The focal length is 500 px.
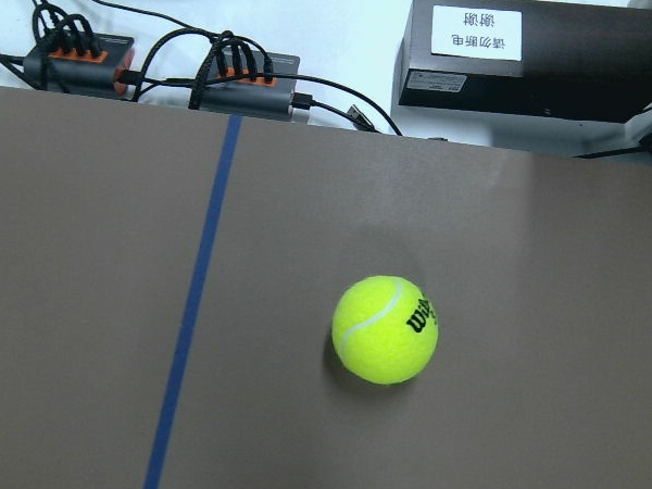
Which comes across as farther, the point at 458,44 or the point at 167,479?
the point at 458,44

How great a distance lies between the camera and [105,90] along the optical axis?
48.8 centimetres

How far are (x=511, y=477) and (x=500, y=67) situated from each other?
0.329 meters

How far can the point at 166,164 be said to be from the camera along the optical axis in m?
0.387

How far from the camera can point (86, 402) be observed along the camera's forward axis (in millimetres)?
352

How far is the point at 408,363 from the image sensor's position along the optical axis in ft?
0.999

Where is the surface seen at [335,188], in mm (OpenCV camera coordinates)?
(7, -43, 382)

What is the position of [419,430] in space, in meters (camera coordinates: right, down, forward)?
(0.064, 0.128, 0.346)

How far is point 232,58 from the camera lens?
1.574 ft

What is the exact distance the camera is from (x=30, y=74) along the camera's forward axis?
0.481m

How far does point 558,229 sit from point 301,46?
1.035ft

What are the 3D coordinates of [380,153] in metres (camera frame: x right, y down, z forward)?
(0.042, -0.070, 0.387)

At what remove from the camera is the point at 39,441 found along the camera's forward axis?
347 mm

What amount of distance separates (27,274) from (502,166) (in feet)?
1.201

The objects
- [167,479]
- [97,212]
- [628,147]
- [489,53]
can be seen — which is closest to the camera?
[167,479]

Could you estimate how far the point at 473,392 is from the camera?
35.0cm

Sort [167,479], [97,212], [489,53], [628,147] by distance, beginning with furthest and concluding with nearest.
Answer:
[628,147] → [489,53] → [97,212] → [167,479]

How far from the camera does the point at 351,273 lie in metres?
0.369

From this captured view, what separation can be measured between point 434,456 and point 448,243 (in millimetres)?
148

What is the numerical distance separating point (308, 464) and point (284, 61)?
36.5cm

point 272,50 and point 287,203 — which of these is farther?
point 272,50

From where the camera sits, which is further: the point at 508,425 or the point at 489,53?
the point at 489,53

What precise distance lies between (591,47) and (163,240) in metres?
0.403
